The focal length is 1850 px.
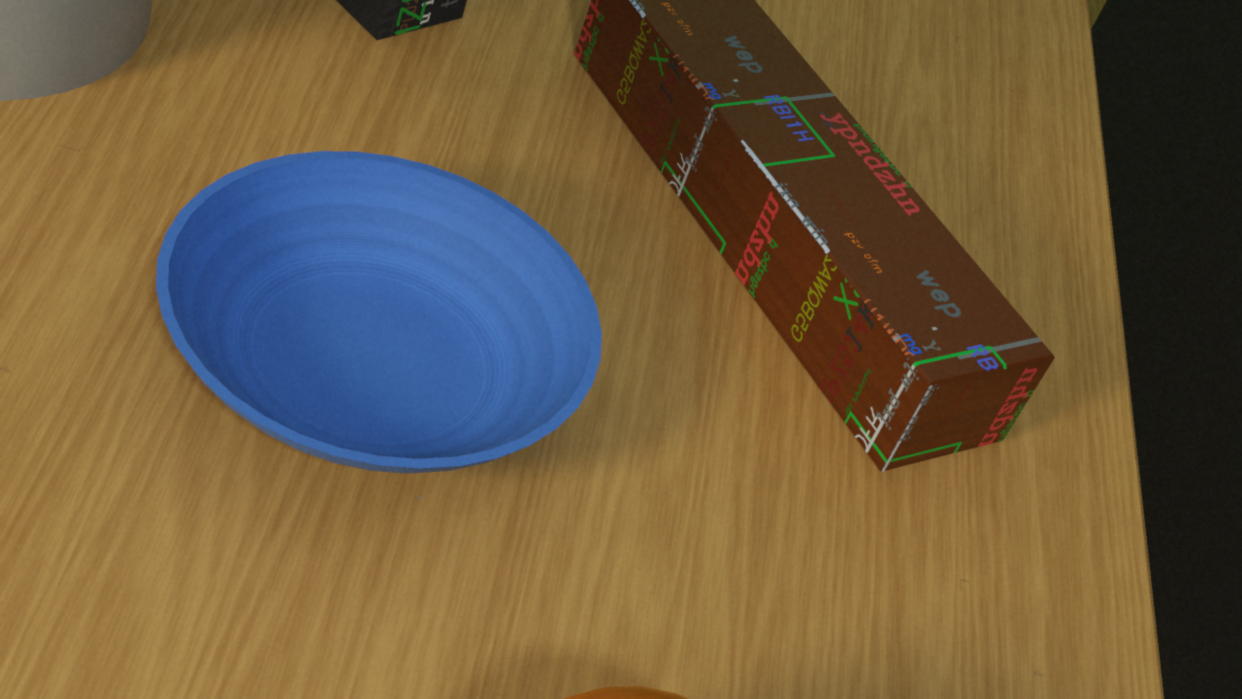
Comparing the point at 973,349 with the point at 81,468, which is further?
the point at 973,349

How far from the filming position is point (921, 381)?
0.51m

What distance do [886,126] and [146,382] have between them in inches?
11.70

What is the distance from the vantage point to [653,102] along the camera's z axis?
1.973 feet

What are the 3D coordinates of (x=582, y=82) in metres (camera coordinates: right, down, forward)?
(-0.013, -0.091, 0.629)

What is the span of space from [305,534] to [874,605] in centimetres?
15.3

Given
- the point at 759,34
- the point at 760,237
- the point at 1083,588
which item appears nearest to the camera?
the point at 1083,588

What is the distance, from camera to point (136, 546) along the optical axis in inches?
17.45

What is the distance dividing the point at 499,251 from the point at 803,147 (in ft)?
0.35

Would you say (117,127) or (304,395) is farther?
(117,127)

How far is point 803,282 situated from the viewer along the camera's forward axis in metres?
0.55

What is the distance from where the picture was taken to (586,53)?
2.071ft

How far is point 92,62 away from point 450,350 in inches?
5.70

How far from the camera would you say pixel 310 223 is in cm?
52.3

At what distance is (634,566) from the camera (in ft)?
1.58

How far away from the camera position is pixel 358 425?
0.48 meters

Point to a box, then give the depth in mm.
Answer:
(817, 226), 545 mm

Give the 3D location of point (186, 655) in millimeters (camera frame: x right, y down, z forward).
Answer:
(-100, 70, 426)
